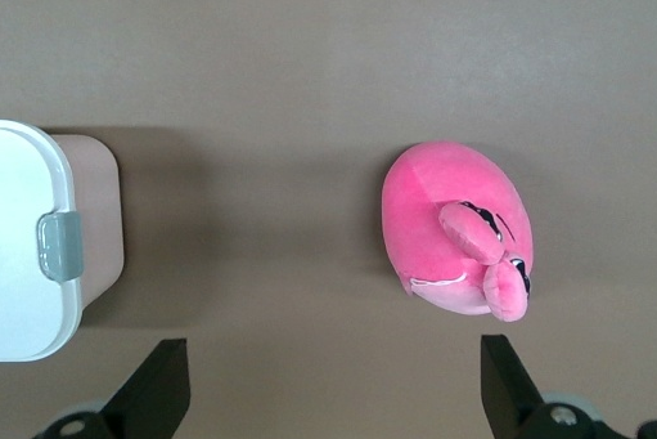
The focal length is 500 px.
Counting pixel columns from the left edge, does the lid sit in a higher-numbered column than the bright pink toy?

no

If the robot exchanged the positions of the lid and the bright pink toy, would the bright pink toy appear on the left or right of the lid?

left

